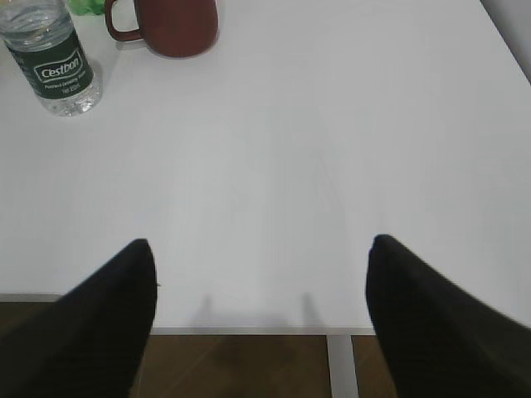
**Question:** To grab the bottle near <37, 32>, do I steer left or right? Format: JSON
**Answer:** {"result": "left"}

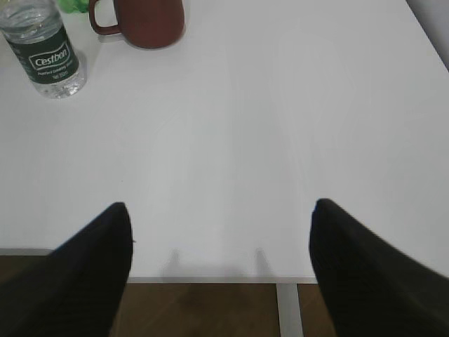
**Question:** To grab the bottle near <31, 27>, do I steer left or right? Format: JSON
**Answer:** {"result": "left"}

